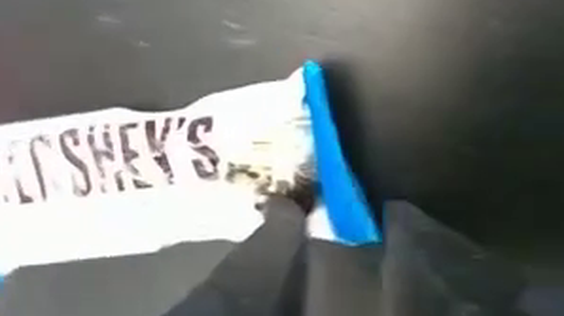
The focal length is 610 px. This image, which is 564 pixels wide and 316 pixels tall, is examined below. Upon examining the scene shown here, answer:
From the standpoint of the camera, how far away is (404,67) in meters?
0.105

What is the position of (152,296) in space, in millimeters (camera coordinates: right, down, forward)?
(-27, 28, 128)

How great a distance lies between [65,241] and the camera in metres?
0.127

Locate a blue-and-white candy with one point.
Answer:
(152, 171)

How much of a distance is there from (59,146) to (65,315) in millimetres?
39

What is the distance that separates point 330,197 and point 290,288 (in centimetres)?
3.1

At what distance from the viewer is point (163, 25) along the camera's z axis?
11.6cm

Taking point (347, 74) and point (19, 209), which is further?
point (19, 209)

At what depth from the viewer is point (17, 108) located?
0.130 meters

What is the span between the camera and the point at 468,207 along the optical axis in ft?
0.350

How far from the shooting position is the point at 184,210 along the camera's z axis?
4.60 inches

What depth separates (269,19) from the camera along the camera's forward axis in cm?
11.0

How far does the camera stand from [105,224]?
123 millimetres

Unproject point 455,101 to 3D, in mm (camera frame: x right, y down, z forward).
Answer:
(29, -10, 104)

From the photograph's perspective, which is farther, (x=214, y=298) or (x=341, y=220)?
(x=341, y=220)

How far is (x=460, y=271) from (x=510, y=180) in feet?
0.112

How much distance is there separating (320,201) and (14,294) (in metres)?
0.079

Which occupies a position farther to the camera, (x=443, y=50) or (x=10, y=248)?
(x=10, y=248)
